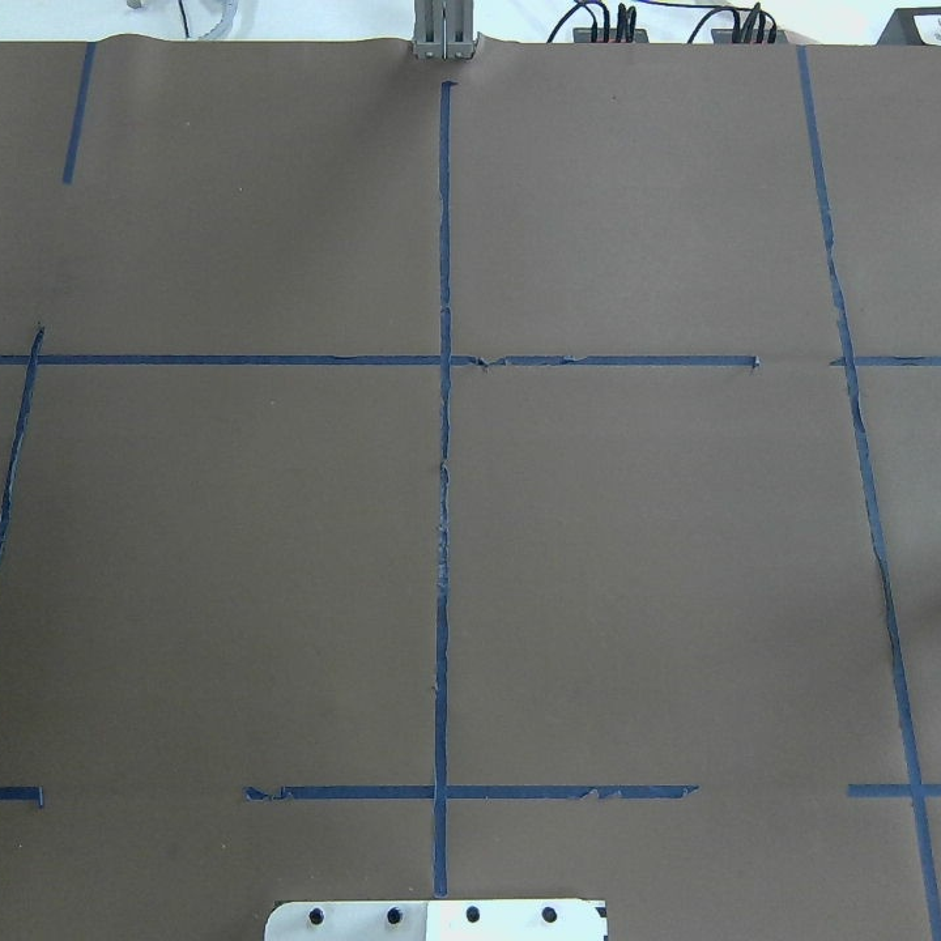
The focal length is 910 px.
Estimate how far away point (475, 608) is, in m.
0.81
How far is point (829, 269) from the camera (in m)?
0.94
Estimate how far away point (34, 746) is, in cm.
76.4
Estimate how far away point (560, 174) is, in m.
0.98
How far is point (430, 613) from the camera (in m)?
0.81
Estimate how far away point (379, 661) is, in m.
0.79
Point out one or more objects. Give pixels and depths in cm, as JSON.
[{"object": "aluminium frame post", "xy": [442, 29], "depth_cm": 99.2}]
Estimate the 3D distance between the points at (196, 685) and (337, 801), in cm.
15.8
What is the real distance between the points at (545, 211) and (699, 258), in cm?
16.7
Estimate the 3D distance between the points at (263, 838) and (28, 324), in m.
0.54
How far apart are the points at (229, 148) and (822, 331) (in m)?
0.65
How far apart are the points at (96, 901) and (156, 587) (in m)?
0.26
